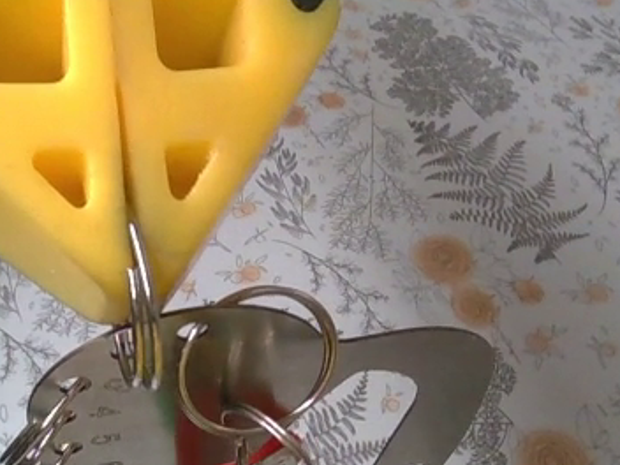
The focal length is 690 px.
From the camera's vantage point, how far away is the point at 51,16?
0.07 meters

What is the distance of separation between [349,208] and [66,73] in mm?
436

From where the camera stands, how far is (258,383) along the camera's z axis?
0.10 meters

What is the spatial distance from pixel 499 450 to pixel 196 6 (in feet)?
1.20

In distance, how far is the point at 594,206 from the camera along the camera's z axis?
514mm

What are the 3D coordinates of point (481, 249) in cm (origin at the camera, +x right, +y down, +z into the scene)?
(11.5, 1.2, 48.2)

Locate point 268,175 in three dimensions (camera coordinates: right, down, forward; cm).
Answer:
(-3.2, -4.2, 51.5)

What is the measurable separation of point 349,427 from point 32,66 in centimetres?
34.9

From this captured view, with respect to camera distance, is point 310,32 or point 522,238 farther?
point 522,238

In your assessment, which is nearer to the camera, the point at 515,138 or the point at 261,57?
the point at 261,57

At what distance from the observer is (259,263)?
0.46 metres

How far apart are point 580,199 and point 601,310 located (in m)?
0.10

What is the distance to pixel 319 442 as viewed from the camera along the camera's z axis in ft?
1.26

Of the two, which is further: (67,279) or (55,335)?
(55,335)

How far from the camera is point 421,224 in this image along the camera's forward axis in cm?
49.3

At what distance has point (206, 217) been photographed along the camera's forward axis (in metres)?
0.07

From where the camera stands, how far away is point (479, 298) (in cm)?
45.5
